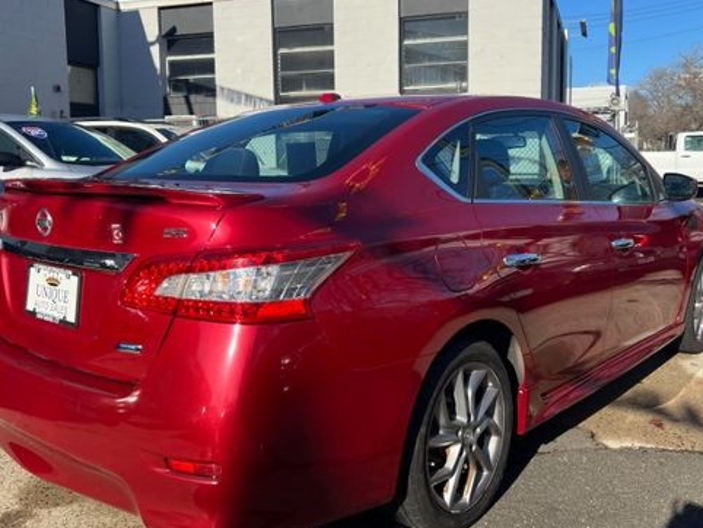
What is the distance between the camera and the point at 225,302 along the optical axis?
6.79 feet

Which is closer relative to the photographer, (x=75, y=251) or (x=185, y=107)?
(x=75, y=251)

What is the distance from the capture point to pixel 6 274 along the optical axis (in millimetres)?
2656

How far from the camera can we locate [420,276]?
244 centimetres

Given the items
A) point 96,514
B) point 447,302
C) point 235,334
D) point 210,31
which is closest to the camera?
point 235,334

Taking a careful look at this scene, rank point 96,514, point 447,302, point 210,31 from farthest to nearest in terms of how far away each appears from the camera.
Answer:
point 210,31
point 96,514
point 447,302

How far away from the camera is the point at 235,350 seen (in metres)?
2.04

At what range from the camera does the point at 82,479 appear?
2.34 meters

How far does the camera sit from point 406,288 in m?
2.37

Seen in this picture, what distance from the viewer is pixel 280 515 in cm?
217

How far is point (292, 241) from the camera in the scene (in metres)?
2.15

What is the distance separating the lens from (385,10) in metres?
20.5

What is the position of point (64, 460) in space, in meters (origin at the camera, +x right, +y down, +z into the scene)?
(-0.90, 0.61, 2.36)

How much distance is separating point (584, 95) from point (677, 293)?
61.5m

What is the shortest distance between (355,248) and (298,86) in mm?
20362

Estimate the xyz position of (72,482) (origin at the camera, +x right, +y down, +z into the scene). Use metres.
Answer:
(-0.88, 0.69, 2.39)

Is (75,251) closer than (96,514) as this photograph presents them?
Yes

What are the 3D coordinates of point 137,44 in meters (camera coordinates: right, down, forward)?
(-6.62, -6.80, 22.75)

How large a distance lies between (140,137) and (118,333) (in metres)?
9.74

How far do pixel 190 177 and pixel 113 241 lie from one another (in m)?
0.62

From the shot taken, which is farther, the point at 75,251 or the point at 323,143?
the point at 323,143

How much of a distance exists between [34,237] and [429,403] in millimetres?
1453

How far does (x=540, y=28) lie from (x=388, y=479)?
1881cm
